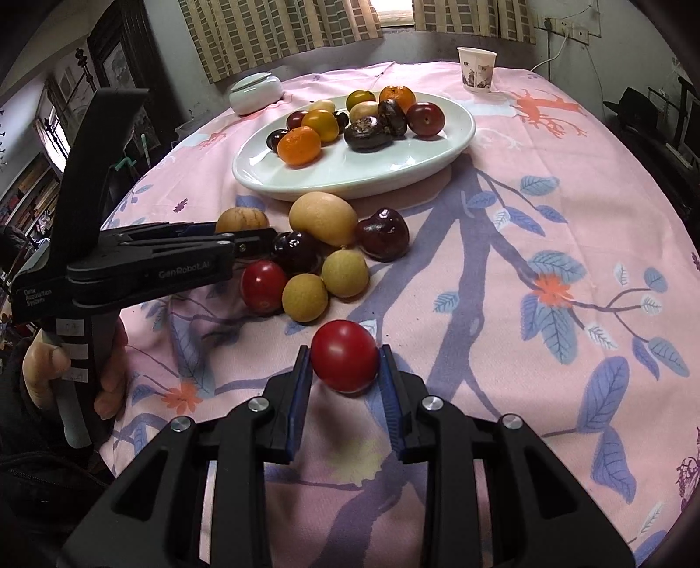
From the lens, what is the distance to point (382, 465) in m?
0.099

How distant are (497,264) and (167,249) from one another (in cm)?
17.9

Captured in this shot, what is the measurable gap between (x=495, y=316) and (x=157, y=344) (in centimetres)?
23.0

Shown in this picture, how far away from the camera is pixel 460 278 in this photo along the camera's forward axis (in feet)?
0.482

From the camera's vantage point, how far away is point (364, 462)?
10.1 centimetres

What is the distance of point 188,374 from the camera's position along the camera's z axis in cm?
14.5

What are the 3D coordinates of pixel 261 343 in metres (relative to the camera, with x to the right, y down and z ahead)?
(-0.049, 0.034, 0.149)

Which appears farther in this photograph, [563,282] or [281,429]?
[563,282]

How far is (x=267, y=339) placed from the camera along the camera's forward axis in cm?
15.0

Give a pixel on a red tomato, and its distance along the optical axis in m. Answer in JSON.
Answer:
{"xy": [345, 355], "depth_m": 0.106}

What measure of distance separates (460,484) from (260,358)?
0.407ft

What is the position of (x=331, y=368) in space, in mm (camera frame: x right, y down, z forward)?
(-6, 34, 106)

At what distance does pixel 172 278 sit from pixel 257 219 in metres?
0.091

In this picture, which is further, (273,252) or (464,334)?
(273,252)

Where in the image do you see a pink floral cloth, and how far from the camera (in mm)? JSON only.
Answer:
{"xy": [502, 261], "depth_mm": 145}

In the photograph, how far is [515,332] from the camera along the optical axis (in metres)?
0.117

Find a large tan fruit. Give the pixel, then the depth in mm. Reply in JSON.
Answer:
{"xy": [322, 218], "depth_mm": 158}

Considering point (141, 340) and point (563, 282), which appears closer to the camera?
point (563, 282)

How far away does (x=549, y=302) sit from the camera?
11.9cm

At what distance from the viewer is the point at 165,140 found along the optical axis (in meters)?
1.242
